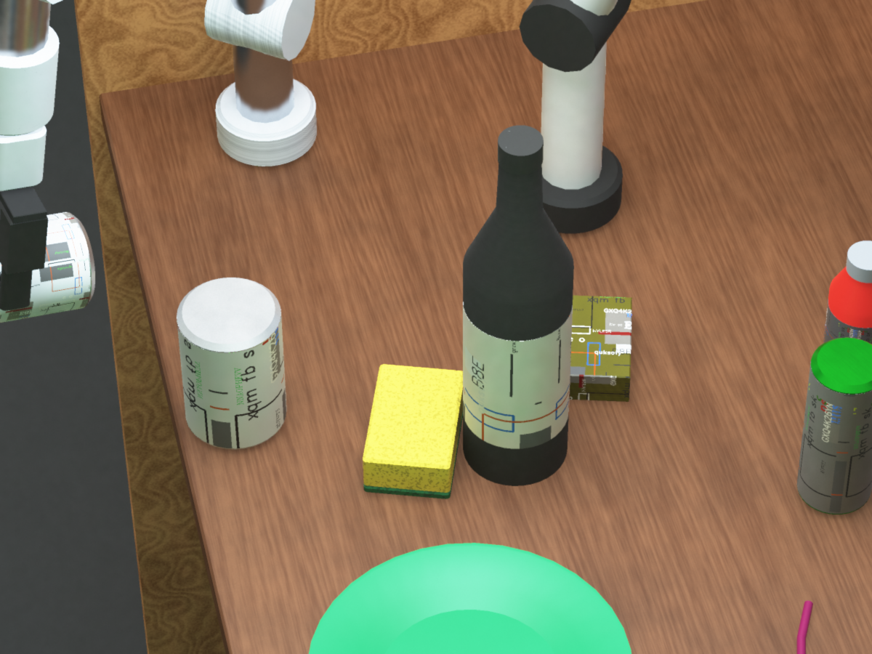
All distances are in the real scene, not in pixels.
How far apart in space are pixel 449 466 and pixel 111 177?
534mm

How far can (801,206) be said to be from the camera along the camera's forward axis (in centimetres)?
249.7

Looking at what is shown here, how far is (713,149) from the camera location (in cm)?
254.4

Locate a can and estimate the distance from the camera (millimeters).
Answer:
(232, 362), 2253 millimeters

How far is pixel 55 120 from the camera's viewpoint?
12.252 feet

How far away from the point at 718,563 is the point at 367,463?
0.257 m

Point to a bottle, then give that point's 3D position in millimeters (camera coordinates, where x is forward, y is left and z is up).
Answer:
[517, 327], at (2180, -55, 0)

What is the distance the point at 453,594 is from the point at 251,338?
22.9 centimetres

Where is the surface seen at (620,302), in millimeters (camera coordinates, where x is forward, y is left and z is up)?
(2387, -138, 18)

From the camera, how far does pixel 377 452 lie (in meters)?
2.273

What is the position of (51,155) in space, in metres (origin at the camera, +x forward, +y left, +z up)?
(3.692, 0.443, 0.197)

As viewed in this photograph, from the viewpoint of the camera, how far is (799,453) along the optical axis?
2318 millimetres

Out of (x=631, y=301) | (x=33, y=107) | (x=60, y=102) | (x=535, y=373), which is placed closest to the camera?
(x=33, y=107)

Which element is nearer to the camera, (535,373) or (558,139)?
(535,373)

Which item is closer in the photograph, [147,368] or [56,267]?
[56,267]

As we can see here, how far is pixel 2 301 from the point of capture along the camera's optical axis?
2.112 meters

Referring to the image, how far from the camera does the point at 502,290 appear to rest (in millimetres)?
2162

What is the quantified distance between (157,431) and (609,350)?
2.176ft

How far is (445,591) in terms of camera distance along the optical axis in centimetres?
221.8
